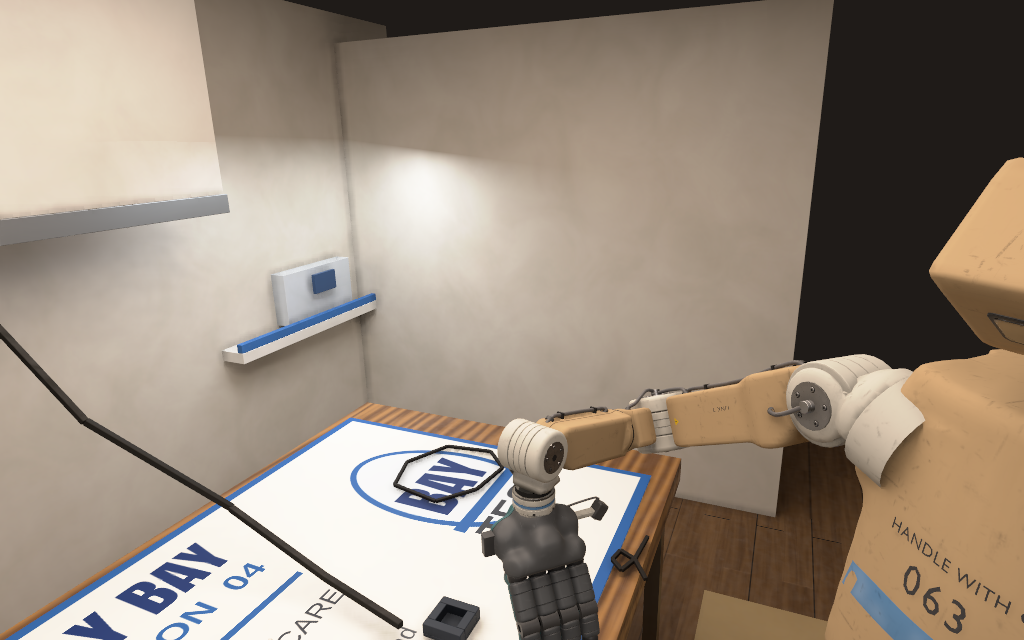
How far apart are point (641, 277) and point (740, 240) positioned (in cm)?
47.4

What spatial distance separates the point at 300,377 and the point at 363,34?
195.4 centimetres

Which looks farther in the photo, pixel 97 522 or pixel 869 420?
pixel 97 522

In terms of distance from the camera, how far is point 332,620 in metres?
1.35

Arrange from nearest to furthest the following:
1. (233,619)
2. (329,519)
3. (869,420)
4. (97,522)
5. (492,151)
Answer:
(869,420) → (233,619) → (329,519) → (97,522) → (492,151)

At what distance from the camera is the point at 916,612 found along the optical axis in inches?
23.85

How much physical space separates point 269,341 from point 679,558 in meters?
2.11

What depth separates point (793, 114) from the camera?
2531mm

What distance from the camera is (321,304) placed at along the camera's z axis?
3292 mm

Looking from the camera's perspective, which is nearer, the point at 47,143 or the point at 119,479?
the point at 47,143

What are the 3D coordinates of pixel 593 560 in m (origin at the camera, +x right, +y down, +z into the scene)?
(0.200, 0.589, 1.522)

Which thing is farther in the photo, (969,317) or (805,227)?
(805,227)

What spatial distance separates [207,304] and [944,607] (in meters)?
2.79

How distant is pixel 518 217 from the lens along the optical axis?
3.14 m

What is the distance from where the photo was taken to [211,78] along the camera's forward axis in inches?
104.02

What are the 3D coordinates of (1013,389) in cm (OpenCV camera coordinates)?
(47.6, 6.6, 59.0)

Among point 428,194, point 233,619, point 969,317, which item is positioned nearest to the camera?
point 969,317

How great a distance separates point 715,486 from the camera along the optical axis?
122.16 inches

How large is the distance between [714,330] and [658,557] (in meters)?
1.22

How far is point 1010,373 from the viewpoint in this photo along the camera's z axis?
627mm

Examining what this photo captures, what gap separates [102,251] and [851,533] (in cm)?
338.2

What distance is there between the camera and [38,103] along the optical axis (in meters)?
1.76

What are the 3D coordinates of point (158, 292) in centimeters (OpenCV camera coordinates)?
(-142.9, -11.1, 251.2)
